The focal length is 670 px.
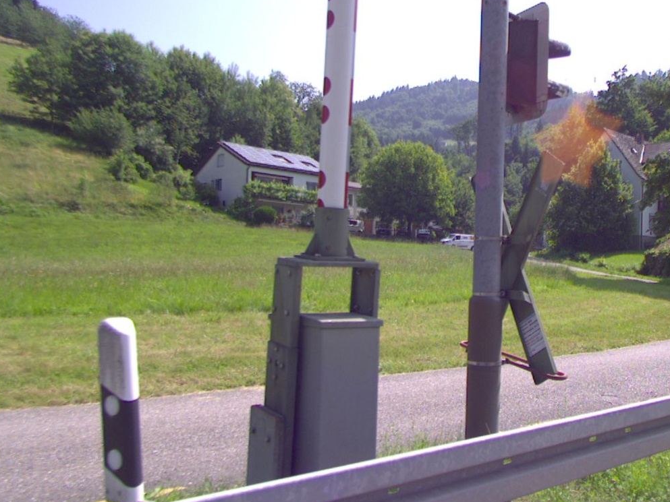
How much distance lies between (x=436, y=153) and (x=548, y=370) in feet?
239

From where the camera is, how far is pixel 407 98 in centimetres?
306

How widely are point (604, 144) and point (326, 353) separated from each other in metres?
67.0

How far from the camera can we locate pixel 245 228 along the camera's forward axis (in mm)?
64180

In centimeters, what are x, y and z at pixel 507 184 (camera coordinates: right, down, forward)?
(98, -37, 373)

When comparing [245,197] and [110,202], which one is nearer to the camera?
[110,202]

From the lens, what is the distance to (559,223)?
2814 inches

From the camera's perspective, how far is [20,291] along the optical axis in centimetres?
1141

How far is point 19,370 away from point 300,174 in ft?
230

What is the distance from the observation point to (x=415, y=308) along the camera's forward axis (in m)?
13.5

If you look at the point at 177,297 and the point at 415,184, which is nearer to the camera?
the point at 177,297

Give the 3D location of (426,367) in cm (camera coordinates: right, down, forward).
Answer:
(114, 138, 816)

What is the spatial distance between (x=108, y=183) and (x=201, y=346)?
2437 inches

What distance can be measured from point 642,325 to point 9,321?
1129 cm

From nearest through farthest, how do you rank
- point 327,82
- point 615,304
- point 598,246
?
point 327,82 < point 615,304 < point 598,246

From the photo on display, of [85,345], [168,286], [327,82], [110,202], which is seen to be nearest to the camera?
[327,82]

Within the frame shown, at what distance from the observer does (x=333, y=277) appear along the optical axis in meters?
17.9

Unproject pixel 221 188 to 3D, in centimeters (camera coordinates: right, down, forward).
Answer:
(-1221, -665, 7693)

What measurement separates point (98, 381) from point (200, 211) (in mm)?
62148

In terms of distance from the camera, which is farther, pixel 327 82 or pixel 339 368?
pixel 339 368

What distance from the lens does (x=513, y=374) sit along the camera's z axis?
25.2 feet

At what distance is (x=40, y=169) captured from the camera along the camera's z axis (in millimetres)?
66798

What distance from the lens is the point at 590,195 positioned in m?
66.8
